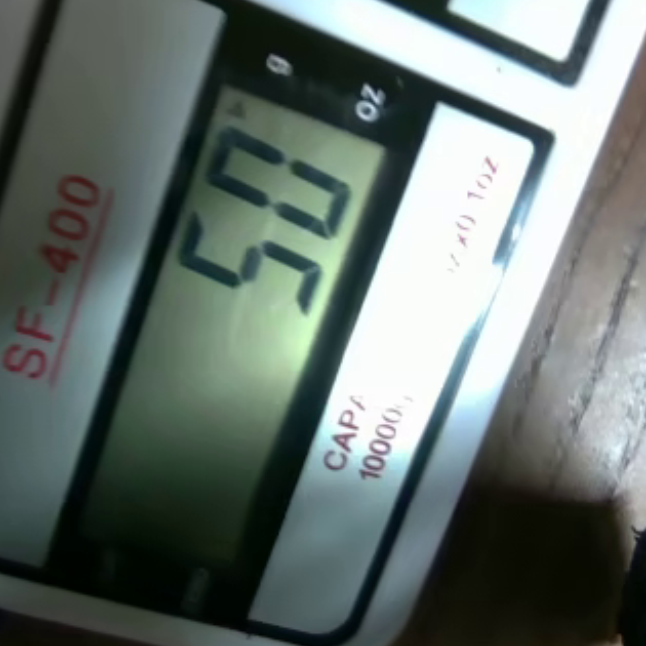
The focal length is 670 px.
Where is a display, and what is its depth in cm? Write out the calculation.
Position in the image: (267, 220)
Edges: (155, 552), (305, 115)
Size in the image = sqrt((305 - 155)^2 + (552 - 115)^2) = 462 px
Actual size ≈ 5.4 cm
Distance = focal length * actual size / size in the image = 670 * 5.4 / 462 = 7.8 cm
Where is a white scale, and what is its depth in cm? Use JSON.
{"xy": [109, 232], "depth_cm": 7.3}
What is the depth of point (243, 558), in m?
0.08
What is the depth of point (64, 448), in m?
0.08
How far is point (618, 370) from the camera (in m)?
0.10
